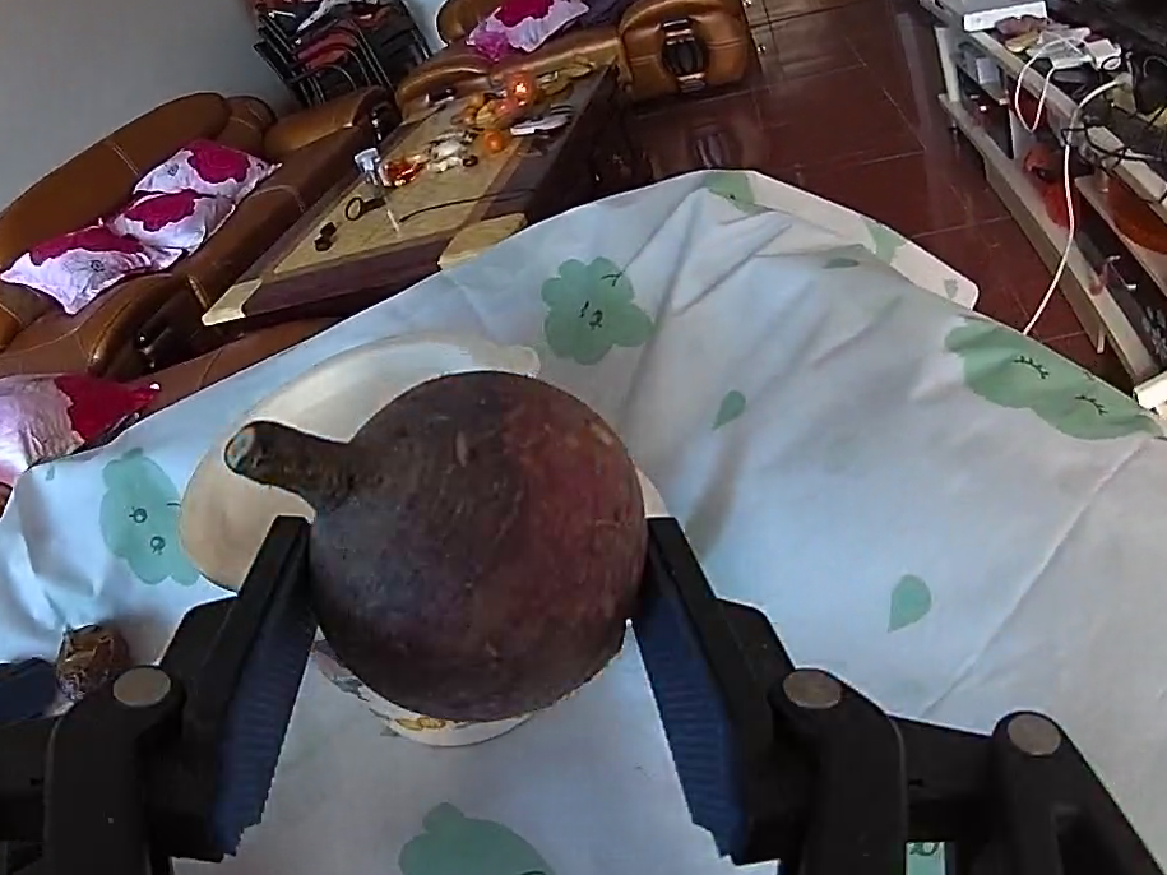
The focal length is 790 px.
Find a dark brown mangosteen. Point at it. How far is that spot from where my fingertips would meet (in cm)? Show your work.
Where the fingertips would meet: pixel (475, 550), depth ≈ 12.9 cm
Dark brown mangosteen: pixel (481, 560), depth ≈ 9.4 cm
Ahead = object depth − fingertip depth = 9.4 − 12.9 = -3.5 cm
Right of the fingertips ≈ 0.0 cm
Down from the fingertips ≈ -0.9 cm
Total distance = √(ahead² + right² + down²) = √((-3.5)² + 0.0² + (-0.9)²) = 3.6 cm
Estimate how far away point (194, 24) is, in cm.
384.8
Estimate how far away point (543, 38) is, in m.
3.25
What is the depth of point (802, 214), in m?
0.30
